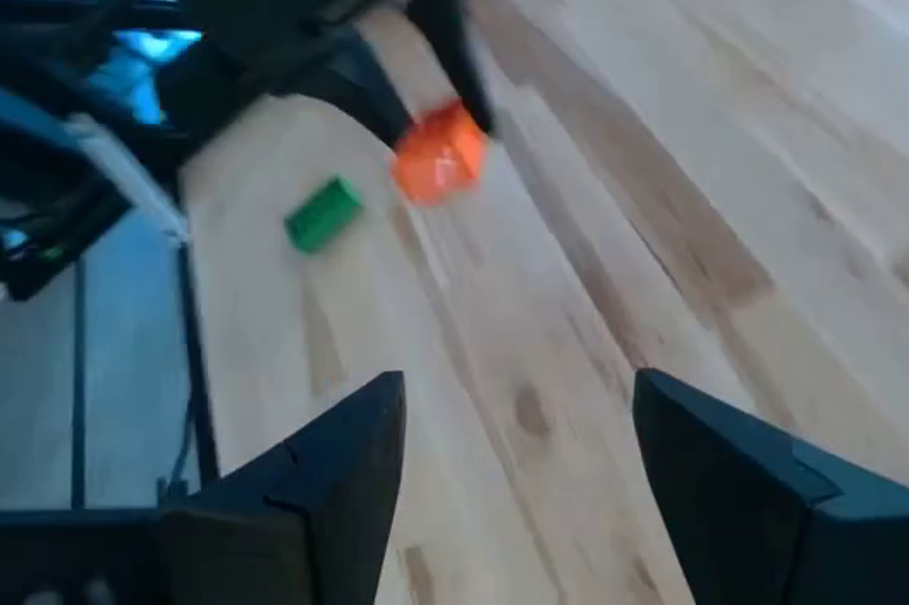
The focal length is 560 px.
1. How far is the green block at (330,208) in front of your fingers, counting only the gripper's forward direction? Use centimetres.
34.9
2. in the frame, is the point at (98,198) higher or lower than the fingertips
higher
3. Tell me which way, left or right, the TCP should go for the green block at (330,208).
left
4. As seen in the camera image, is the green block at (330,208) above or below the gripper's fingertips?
above
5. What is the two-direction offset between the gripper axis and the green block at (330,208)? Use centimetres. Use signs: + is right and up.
[-12.6, -3.5]
